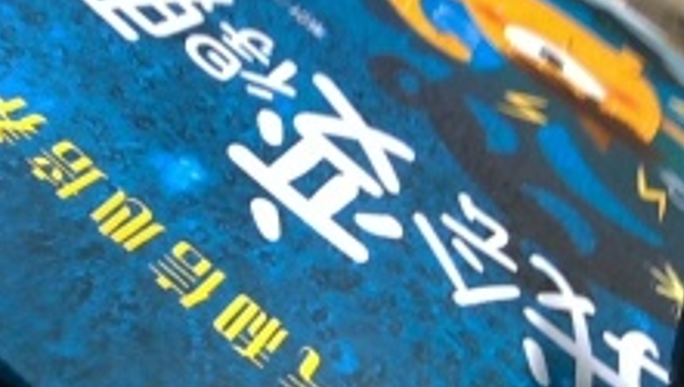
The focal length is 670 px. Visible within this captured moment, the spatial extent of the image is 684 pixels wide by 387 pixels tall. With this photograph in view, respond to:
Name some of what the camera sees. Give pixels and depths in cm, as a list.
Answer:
- blue book (252, 147): 9.8 cm

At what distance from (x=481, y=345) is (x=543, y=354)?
1.1 cm

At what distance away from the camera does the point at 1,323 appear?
0.062 metres

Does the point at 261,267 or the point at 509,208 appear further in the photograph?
the point at 509,208

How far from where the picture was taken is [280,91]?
0.114 meters

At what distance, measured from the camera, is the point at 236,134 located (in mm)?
98

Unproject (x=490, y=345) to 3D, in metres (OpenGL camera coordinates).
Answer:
(0.020, -0.021, -0.095)

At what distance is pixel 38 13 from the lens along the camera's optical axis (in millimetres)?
95

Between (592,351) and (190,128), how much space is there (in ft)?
0.227

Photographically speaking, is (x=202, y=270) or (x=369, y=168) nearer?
(x=202, y=270)

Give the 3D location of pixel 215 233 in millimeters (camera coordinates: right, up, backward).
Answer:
(-16, -5, -84)

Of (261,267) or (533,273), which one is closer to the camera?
(261,267)

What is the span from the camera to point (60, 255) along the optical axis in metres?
0.070

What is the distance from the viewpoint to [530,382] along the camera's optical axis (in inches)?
3.70

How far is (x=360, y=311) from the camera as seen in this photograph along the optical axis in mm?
87

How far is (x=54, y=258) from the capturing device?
0.229 feet

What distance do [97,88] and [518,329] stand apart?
0.069 meters
